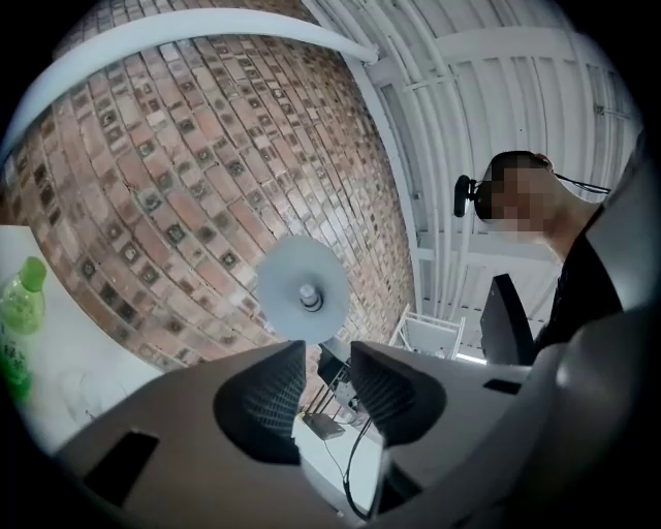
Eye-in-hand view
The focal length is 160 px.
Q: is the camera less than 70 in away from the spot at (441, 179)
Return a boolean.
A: True
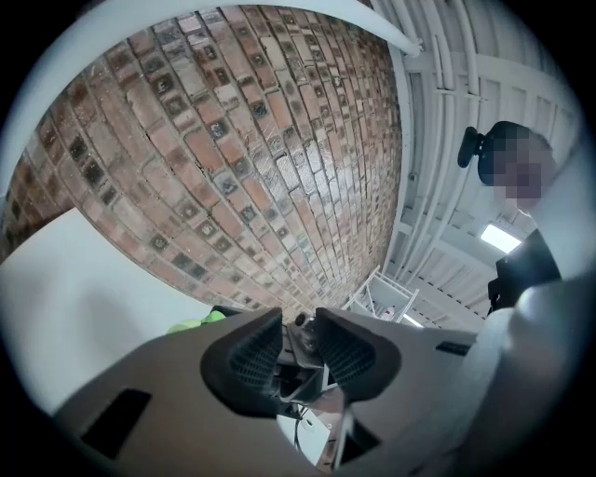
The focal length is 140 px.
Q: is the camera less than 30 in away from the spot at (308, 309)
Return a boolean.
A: False
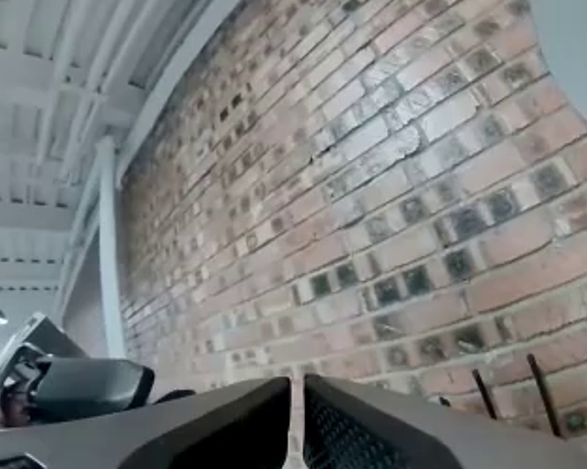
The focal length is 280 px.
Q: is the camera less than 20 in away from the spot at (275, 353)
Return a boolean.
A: False
